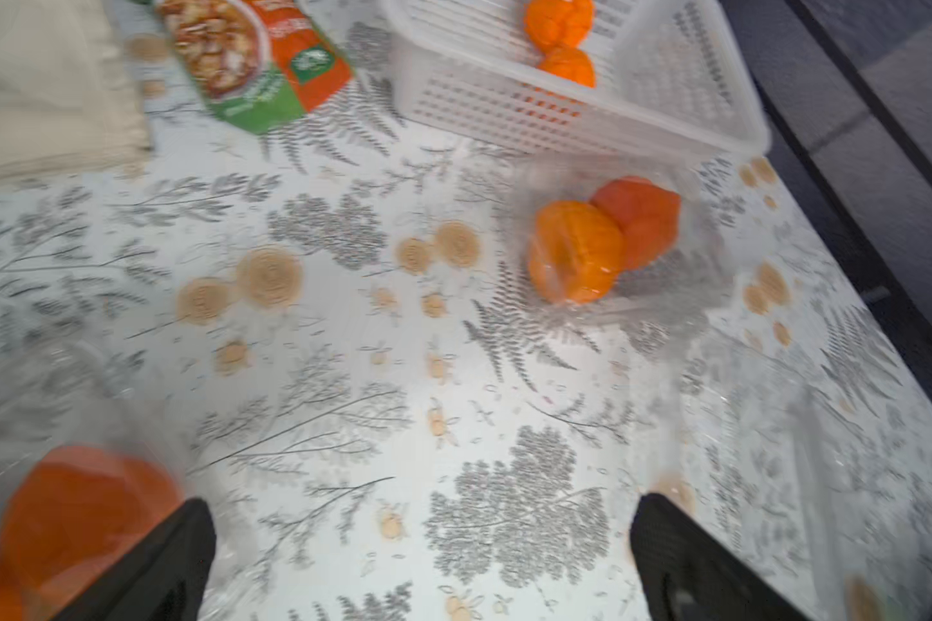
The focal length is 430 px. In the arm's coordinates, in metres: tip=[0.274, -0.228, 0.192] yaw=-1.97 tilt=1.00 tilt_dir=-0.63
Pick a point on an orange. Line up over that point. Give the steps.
Orange: at (577, 237)
Going straight down, the gripper lands at: (314, 518)
Gap right in the image ~ 0.159 m
Gap up in the image ~ 0.166 m
Image right, in the arm's axes = (cos(yaw), sin(yaw)) = (cos(-1.97), sin(-1.97)) = (-0.389, -0.921)
Image up, in the arm's axes = (-sin(yaw), cos(yaw)) = (0.921, -0.389)
Move = gap right * image right + gap up * image up = 0.159 * (-0.389, -0.921) + 0.166 * (0.921, -0.389) = (0.091, -0.211) m
New position = tip + move = (0.274, -0.228) + (0.091, -0.211) = (0.365, -0.439) m
Distance to move = sqrt(0.091**2 + (-0.211)**2) = 0.230 m
Already lined up (within 0.02 m)? 0.230 >= 0.02, so no
